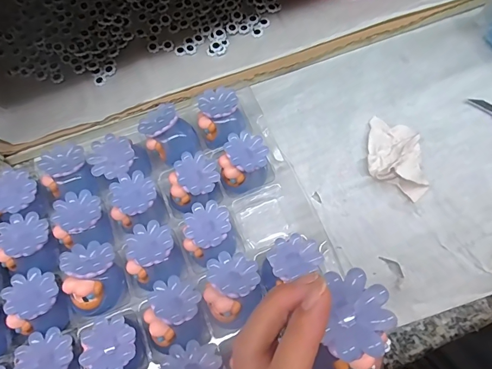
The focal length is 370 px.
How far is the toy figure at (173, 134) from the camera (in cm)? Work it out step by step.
Opposite edges: (158, 106), (193, 154)
Physical size: about 5.1 cm
Size in the image = sqrt((193 - 158)^2 + (154 - 106)^2) = 59 px
Distance from the camera = focal length * physical size / size in the image = 370 * 5.1 / 59 = 32.0 cm
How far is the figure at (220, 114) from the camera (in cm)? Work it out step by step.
Opposite edges: (204, 91), (224, 143)
Physical size: about 4.9 cm
Size in the image = sqrt((224 - 204)^2 + (143 - 91)^2) = 56 px
Distance from the camera = focal length * physical size / size in the image = 370 * 4.9 / 56 = 32.4 cm
